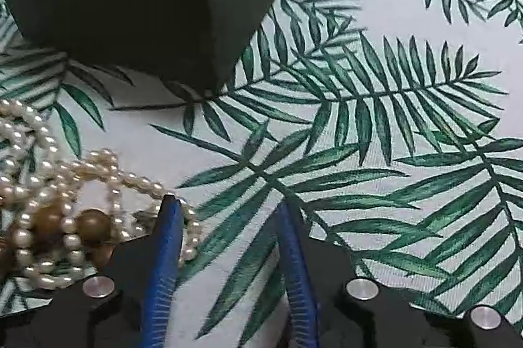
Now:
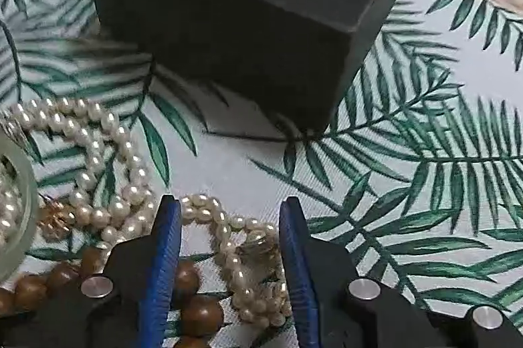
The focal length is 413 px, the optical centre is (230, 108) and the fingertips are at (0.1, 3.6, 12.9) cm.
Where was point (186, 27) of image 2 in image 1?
[88, 20]
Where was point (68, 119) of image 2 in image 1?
out of view
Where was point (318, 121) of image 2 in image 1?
[211, 81]
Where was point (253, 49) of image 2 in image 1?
[136, 23]
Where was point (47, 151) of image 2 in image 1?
out of view
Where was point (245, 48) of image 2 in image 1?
[130, 24]
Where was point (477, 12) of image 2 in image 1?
out of view
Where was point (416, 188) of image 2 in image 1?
[318, 127]
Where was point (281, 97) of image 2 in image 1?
[172, 65]
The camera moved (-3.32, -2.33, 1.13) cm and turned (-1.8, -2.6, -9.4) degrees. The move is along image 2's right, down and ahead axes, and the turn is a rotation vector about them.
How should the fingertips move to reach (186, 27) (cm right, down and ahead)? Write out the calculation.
In image 1: (88, 20)
Lens distortion: too large to triangulate
Estimated depth ~ 16.7 cm
Right of the camera = (x - centre x) * depth / focal length = (186 - 230) * 16.7 / 413 = -1.8 cm
Down from the camera = (y - centre y) * depth / focal length = (27 - 108) * 16.7 / 413 = -3.3 cm
Offset = (right, down, depth) - fingertips = (-1.8, -3.3, 16.7) - (0.1, 3.6, 12.9) = (-1.9, -6.9, 3.8) cm
Is that point where the fingertips would close? no
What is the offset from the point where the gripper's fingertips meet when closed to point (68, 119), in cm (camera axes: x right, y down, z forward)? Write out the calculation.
In image 1: out of view, so can't triangulate
Estimated depth ~ 16.6 cm
Right of the camera ~ -6.9 cm
Down from the camera ~ 0.5 cm
Offset = (right, down, depth) - fingertips = (-6.9, 0.5, 16.6) - (0.1, 3.6, 12.9) = (-7.0, -3.1, 3.7) cm
Is that point where the fingertips would close? no
